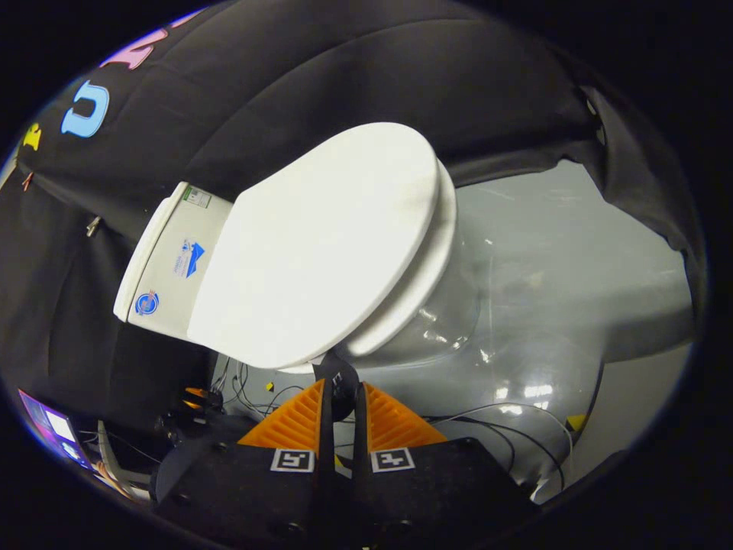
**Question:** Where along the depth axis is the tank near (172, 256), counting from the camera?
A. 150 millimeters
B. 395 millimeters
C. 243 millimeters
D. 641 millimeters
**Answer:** B

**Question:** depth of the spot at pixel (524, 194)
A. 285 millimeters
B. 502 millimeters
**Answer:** B

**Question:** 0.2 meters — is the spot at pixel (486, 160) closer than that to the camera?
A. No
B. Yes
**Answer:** A

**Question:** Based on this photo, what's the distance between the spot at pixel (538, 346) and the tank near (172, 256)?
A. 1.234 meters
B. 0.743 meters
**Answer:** B

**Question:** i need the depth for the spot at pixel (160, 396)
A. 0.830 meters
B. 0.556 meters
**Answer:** A

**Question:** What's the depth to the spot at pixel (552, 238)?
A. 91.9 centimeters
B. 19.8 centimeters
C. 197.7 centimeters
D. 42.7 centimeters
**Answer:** D

